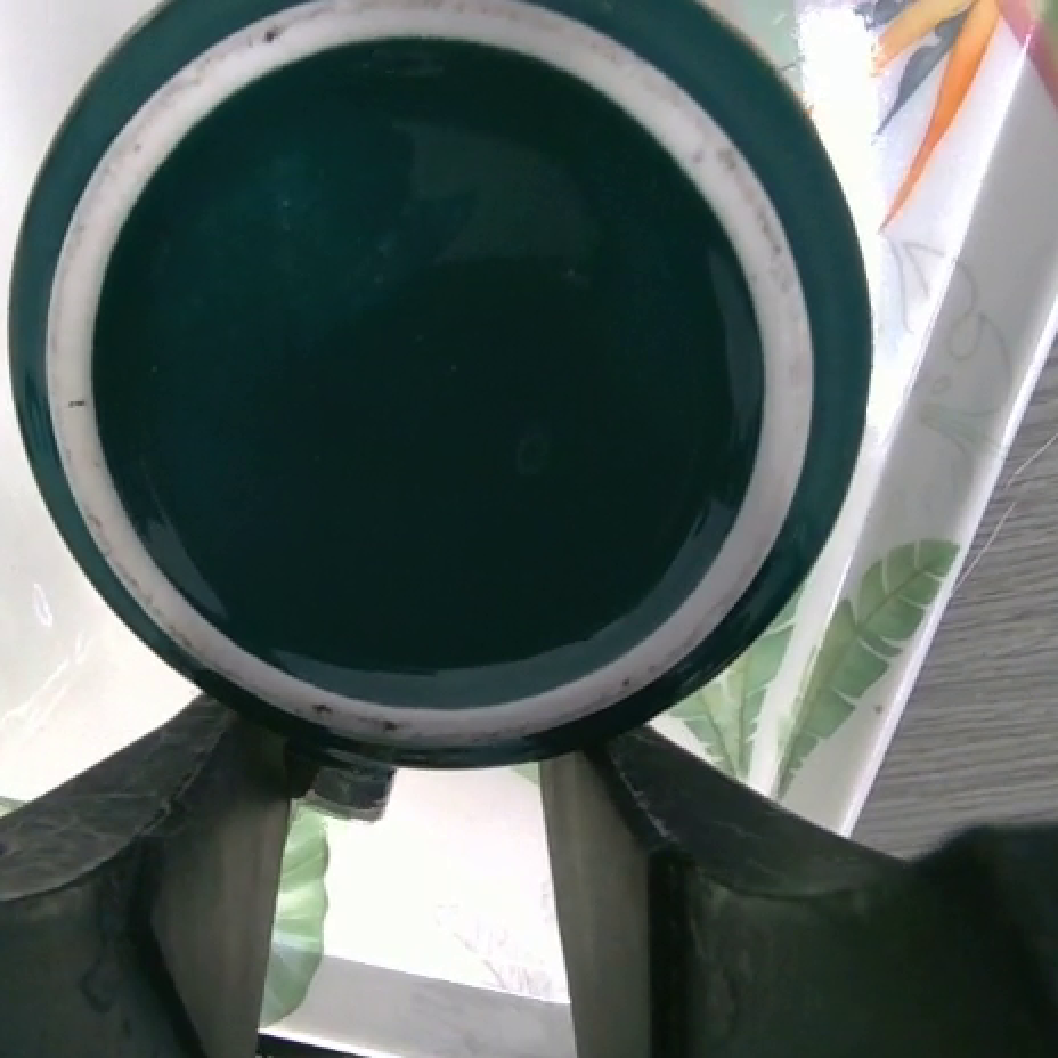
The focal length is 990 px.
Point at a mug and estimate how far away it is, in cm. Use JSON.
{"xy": [443, 290], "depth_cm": 9.7}
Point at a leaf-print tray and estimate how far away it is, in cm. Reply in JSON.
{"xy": [981, 137], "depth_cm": 14.9}
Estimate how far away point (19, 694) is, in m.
0.213
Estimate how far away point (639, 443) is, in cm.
9.9
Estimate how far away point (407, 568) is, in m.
0.104
